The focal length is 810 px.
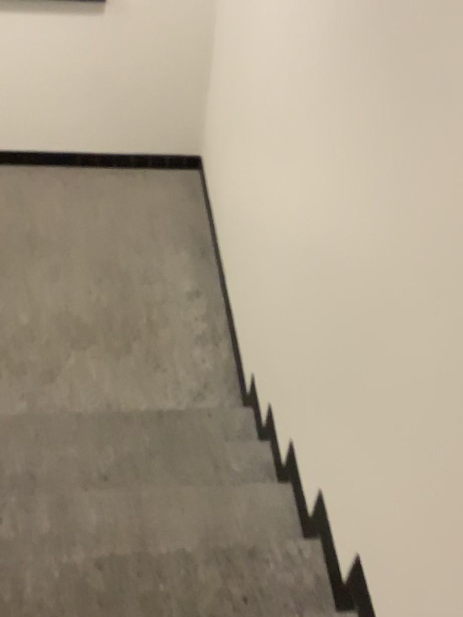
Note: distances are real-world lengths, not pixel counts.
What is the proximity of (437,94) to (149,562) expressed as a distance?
142cm

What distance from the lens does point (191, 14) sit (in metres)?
4.16

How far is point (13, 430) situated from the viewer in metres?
2.95

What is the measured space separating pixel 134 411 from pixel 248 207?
94 cm

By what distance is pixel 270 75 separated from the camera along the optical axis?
114 inches

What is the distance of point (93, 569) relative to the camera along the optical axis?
84.8 inches

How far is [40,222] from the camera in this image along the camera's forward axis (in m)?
4.19

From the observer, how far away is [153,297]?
3.86 meters

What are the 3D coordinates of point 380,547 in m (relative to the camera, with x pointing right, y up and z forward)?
(0.34, -0.55, 1.84)

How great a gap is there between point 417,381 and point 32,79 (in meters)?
3.26

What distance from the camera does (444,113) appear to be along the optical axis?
1494 millimetres

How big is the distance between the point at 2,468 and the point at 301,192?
1.34m

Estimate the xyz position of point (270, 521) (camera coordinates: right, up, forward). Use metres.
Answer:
(0.12, -0.65, 2.45)

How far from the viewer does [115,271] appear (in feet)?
13.1

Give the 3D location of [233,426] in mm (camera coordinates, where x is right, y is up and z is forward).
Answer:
(6, -450, 3080)

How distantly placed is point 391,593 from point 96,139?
333 centimetres

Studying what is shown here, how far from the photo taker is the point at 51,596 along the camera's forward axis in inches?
79.9

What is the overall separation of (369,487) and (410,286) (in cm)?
53
